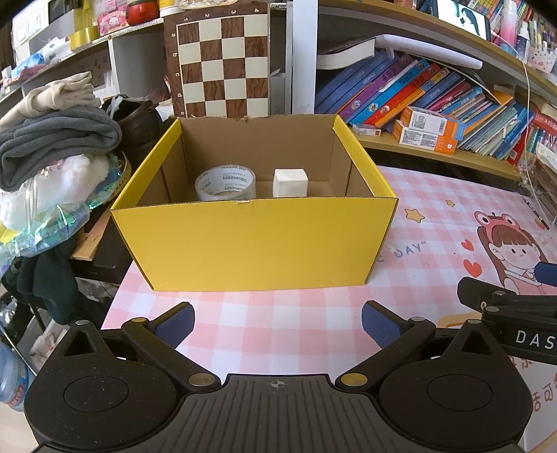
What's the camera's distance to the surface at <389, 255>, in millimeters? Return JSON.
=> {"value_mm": 309}
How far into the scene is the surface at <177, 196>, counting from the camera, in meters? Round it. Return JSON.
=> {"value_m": 0.34}
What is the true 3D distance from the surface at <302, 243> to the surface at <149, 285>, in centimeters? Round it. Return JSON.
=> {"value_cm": 17}
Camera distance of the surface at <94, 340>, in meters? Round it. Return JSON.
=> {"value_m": 0.07}
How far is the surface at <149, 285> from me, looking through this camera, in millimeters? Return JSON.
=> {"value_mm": 257}
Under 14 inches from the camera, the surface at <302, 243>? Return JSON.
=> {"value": true}
